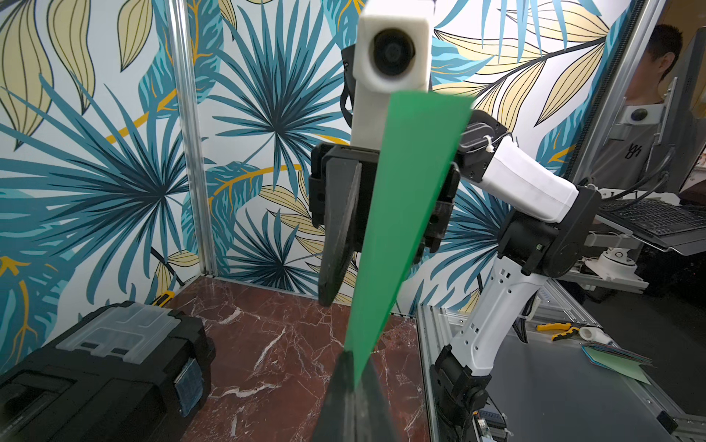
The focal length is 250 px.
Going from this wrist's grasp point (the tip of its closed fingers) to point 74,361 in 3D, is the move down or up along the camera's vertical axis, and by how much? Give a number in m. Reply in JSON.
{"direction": "down", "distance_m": 0.133}

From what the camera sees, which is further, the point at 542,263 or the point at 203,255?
the point at 203,255

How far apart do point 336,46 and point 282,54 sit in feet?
0.452

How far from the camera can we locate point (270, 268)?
0.856m

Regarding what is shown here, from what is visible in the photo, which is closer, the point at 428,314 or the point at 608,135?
the point at 608,135

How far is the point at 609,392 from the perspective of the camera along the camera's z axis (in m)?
0.592

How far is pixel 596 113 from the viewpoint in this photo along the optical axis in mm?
550

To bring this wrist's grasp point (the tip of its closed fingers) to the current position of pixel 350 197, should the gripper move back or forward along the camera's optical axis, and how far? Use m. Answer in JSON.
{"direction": "forward", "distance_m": 0.039}

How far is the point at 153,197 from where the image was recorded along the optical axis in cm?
65.3

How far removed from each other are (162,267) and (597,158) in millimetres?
1159

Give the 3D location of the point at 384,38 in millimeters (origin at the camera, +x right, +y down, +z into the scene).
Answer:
(14, -75, 110)

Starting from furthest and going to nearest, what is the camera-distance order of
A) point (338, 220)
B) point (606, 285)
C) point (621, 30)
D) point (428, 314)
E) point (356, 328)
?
1. point (606, 285)
2. point (428, 314)
3. point (621, 30)
4. point (338, 220)
5. point (356, 328)

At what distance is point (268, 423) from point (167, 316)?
26.0cm

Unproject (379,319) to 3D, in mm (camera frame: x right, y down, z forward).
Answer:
(8, 27, 70)

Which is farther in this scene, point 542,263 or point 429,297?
point 429,297

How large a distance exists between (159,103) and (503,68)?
2.766 feet

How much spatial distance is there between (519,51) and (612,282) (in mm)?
1014

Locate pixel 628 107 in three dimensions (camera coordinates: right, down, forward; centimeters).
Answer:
(60.2, -22.8, 53.4)

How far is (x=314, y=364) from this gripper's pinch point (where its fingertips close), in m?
0.563

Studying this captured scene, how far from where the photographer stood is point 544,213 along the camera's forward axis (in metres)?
0.340

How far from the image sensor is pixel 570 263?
364 mm

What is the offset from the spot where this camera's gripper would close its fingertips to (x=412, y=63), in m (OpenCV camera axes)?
(0.028, -0.118, 0.018)

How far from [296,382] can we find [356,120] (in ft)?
1.837

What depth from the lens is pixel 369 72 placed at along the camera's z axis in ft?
0.390

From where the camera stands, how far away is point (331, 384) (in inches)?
2.95

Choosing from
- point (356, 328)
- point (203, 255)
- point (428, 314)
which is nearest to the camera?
point (356, 328)

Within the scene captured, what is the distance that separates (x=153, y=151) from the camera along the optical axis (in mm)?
634
